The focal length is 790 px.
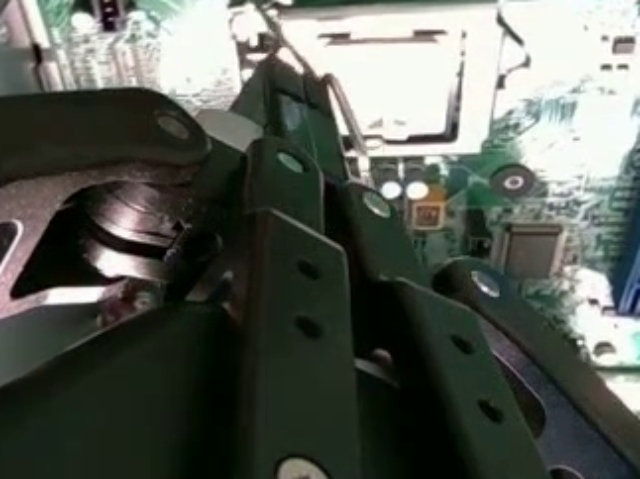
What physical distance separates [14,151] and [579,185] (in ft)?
0.583

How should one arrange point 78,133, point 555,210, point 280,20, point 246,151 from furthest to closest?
point 555,210, point 280,20, point 246,151, point 78,133

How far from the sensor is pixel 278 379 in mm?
76

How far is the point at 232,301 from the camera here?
0.092 metres

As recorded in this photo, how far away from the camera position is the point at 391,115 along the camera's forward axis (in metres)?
0.207

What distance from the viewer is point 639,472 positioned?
0.329ft

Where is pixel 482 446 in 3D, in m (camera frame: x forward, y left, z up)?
(0.083, -0.016, -0.020)

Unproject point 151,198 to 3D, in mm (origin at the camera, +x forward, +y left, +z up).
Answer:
(112, 25, 6)

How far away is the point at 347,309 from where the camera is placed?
0.308 feet

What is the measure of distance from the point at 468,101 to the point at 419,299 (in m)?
0.116

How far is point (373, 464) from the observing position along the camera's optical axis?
0.085 metres

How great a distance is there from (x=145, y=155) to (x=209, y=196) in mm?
15

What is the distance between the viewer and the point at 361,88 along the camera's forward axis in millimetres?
201

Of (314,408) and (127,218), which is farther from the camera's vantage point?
(127,218)

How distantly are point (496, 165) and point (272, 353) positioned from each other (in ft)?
0.522

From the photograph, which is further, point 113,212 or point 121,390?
point 113,212

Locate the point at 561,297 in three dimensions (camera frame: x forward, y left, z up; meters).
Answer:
(0.266, -0.077, -0.018)

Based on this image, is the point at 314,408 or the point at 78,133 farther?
the point at 78,133

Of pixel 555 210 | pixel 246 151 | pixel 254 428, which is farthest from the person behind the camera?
pixel 555 210

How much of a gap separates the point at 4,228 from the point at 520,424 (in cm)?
6.4

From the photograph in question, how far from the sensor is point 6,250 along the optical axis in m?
0.095

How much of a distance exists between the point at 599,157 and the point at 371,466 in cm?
16.2

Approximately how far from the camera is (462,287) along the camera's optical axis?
12.5cm
